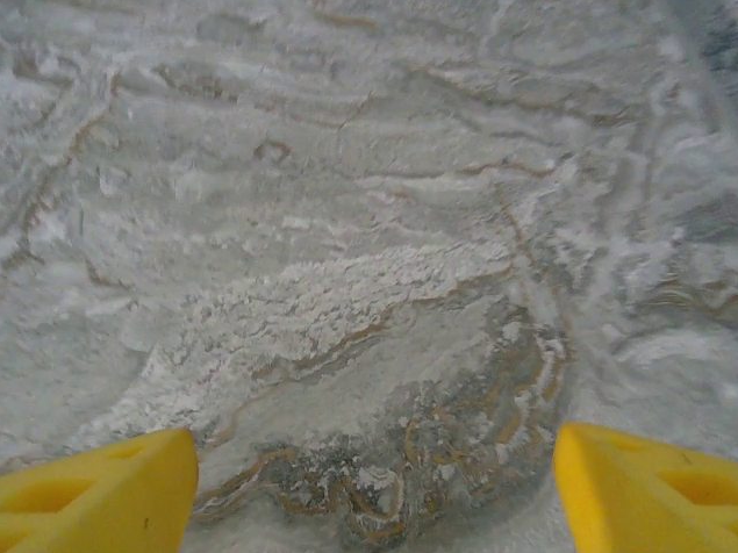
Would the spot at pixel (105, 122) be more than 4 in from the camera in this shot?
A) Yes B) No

A

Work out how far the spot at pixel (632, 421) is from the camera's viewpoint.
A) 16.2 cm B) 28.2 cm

A

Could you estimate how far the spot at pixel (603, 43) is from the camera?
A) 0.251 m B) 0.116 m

A

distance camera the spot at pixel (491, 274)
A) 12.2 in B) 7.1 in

B

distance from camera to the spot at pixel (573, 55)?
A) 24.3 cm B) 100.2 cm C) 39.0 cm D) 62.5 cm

A

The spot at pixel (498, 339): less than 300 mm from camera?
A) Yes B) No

A

